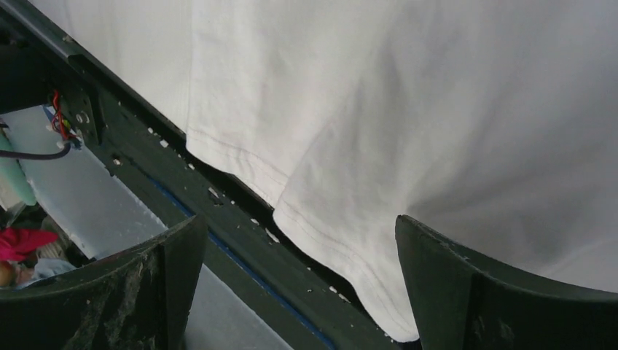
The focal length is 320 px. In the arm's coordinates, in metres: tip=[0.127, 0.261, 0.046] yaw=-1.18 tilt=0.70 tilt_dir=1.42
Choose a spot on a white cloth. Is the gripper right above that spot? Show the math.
White cloth: pixel (423, 109)
Spot straight below the gripper: (338, 188)
Error right in the image ≈ 0.037 m
Error up in the image ≈ 0.053 m
Image right, in the arm's axes = (cos(yaw), sin(yaw)) = (cos(-1.18), sin(-1.18)) = (0.381, -0.925)
Image up, in the arm's axes = (-sin(yaw), cos(yaw)) = (0.925, 0.381)
Move = error right * image right + error up * image up = 0.037 * (0.381, -0.925) + 0.053 * (0.925, 0.381) = (0.063, -0.014) m
Target = tip + move = (0.127, 0.261) + (0.063, -0.014) = (0.190, 0.247) m
Distance to move = sqrt(0.063^2 + (-0.014)^2) = 0.065 m
Lined up (within 0.02 m)? 0.065 >= 0.02, so no
